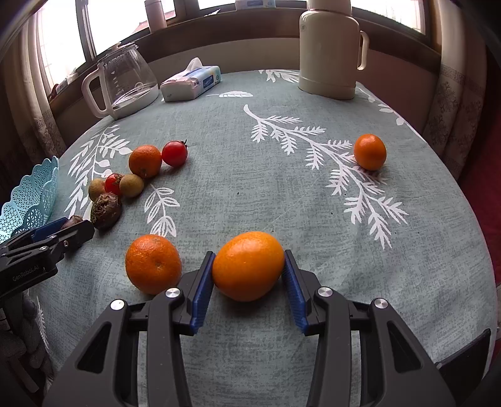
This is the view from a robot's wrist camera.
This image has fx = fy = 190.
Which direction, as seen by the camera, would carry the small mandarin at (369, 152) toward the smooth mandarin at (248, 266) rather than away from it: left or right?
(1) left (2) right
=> (1) left
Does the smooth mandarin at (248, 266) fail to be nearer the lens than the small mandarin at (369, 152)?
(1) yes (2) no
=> (2) no
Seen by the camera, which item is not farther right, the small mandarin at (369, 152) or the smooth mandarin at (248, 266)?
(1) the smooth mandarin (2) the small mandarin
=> (1) the smooth mandarin
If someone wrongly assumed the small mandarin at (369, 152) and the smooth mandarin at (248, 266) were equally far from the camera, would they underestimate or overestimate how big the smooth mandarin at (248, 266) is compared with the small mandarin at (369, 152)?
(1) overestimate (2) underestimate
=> (1) overestimate
